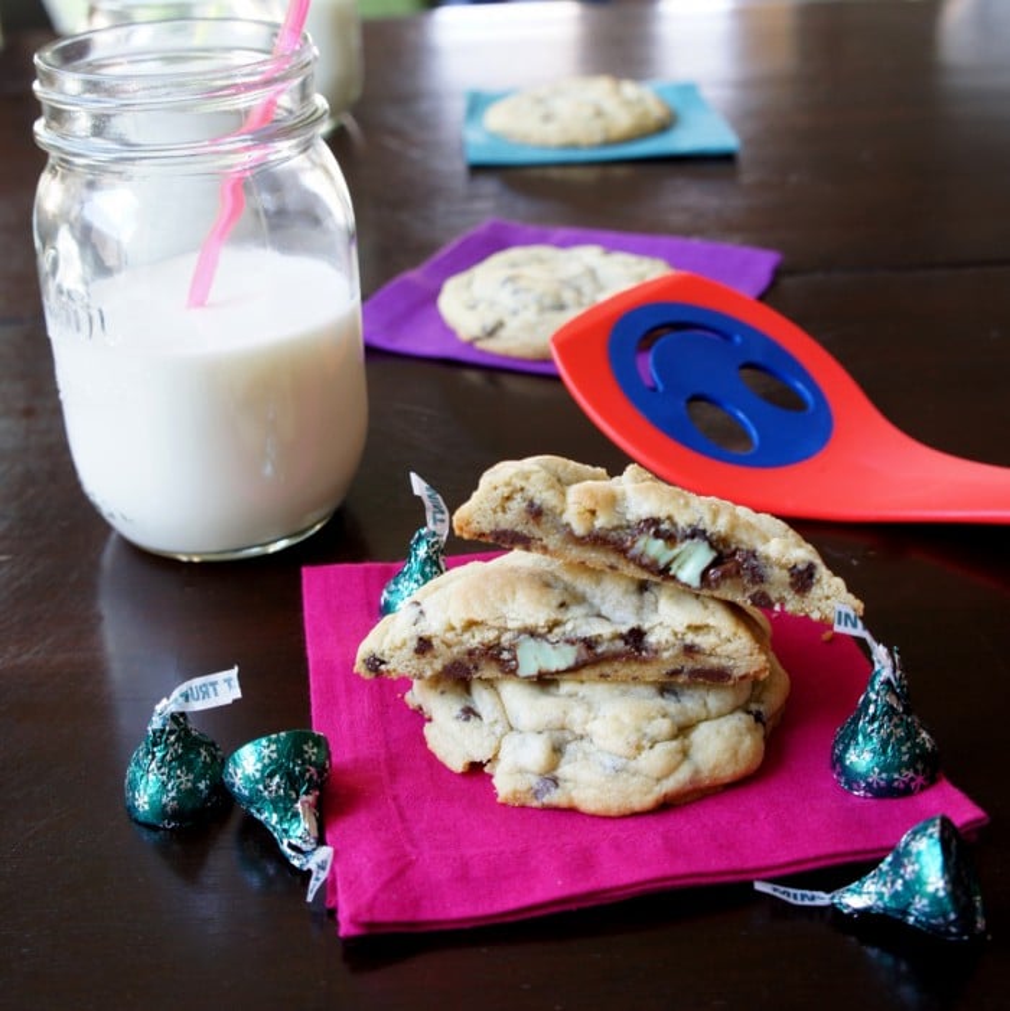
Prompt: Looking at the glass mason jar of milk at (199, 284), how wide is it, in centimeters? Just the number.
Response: 7.6

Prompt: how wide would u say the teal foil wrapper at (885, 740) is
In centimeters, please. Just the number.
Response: 2.0

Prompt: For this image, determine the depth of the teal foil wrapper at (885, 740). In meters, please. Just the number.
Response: 0.445

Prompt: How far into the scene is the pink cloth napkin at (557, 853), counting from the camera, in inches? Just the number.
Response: 17.2

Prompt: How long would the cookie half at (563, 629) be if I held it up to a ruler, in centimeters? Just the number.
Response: 8.0

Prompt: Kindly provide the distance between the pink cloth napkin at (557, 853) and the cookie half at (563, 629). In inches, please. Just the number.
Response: 1.8

